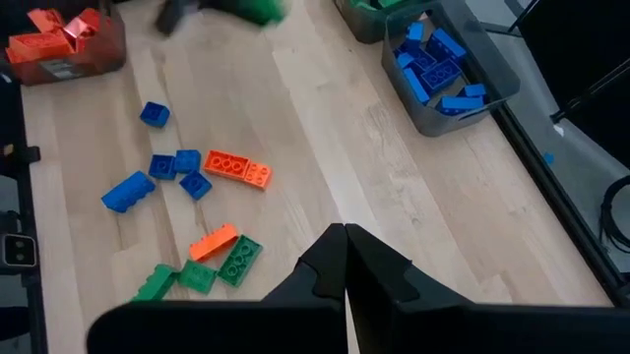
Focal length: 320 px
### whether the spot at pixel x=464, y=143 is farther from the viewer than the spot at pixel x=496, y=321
yes

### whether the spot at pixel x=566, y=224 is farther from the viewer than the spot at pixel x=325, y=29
no

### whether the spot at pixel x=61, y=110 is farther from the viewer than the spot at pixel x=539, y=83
no

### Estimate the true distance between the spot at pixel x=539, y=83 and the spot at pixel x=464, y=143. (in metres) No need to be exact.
1.37 meters

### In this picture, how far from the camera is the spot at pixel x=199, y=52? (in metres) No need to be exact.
0.57 meters

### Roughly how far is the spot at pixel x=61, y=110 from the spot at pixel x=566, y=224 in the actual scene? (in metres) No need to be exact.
0.81 meters

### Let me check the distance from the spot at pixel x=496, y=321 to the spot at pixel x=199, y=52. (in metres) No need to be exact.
0.63 meters

